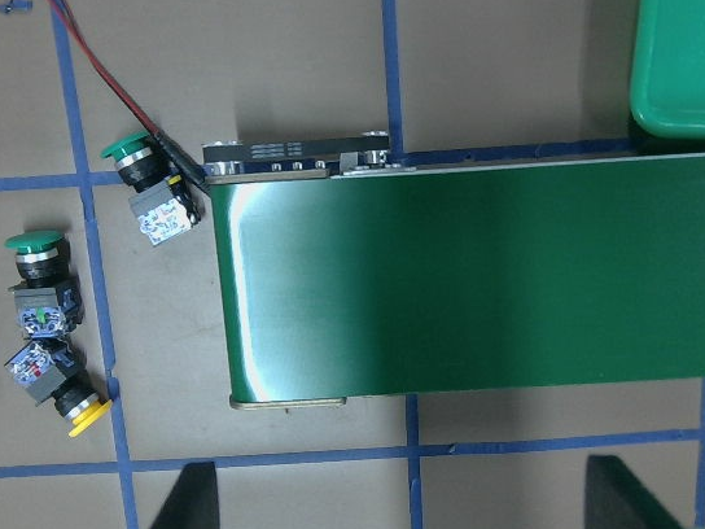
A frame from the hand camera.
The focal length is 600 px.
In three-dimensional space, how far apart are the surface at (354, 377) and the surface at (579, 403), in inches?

Close to 8.1 in.

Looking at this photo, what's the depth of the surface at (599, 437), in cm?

It's roughly 49.7 cm from the lens.

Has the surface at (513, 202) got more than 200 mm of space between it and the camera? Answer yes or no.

yes

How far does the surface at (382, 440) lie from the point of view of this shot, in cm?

Approximately 49.7 cm.

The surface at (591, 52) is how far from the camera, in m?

Approximately 0.437 m.

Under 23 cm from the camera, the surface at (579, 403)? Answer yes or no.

no

